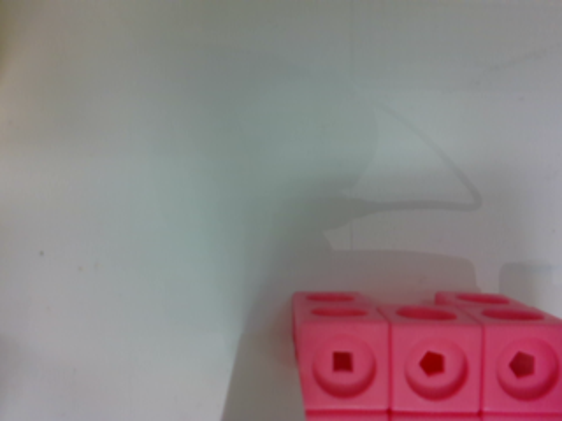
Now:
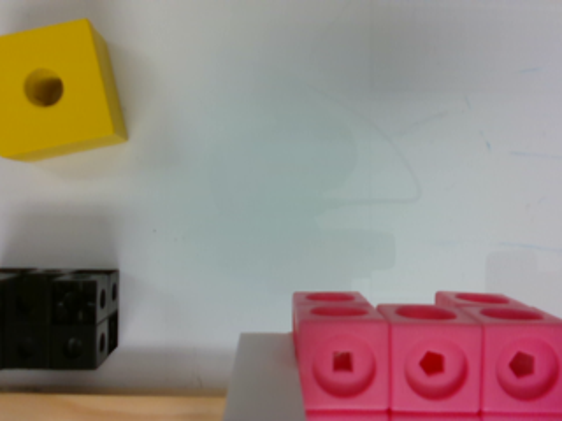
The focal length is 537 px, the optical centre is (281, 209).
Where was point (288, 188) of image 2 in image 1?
[309, 166]
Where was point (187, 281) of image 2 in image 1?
[131, 332]
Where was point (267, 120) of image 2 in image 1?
[271, 47]
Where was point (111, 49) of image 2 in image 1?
out of view
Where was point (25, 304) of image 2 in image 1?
out of view
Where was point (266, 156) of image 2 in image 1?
[269, 111]
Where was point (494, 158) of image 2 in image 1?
out of view
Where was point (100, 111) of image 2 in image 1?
out of view
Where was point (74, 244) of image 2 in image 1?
out of view
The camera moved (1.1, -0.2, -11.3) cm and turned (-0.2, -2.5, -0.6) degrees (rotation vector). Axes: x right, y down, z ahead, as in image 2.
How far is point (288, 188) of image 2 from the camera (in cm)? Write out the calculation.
In image 1: (309, 166)
Lens distortion: small
With the camera's turn undone = (309, 166) rotated by (0.2, 2.5, 0.6) degrees = (333, 164)
Parallax in x = 333 - 288 = 45 px
Pixels from centre = 333 - 281 = 52 px
Depth = (focal length × move right - pixels from centre × move ahead) / parallax = (537 × 1.1 - 52 × (-11.3)) / 45 = (590.7 - (-587.6)) / 45 = 1178.3 / 45 = 26.2 cm
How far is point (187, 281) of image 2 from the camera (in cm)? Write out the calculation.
In image 1: (131, 332)
Lens distortion: small
With the camera's turn undone = (131, 332) rotated by (0.2, 2.5, 0.6) degrees = (155, 327)
Parallax in y = 327 - 281 = 46 px
Pixels from centre = 327 - 209 = 118 px
Depth = (focal length × move down - pixels from centre × move ahead) / parallax = (537 × (-0.2) - 118 × (-11.3)) / 46 = (-107.4 - (-1333.4)) / 46 = 1226 / 46 = 26.7 cm
